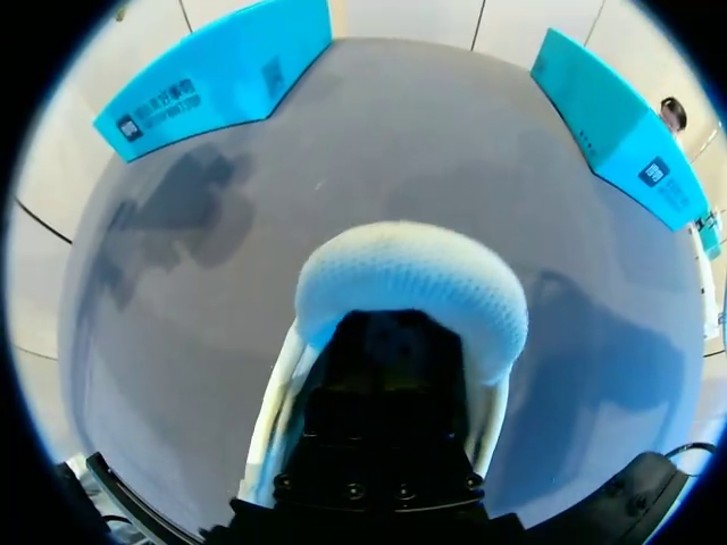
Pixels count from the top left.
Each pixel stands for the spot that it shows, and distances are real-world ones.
So how far is the point at (374, 98) from the point at (526, 181)?
Answer:
18.4 cm.
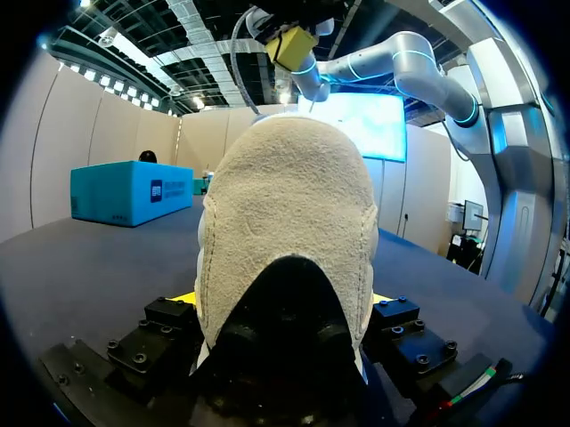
So how far is the point at (352, 281) from the point at (124, 212)?
Answer:
43.4 cm.
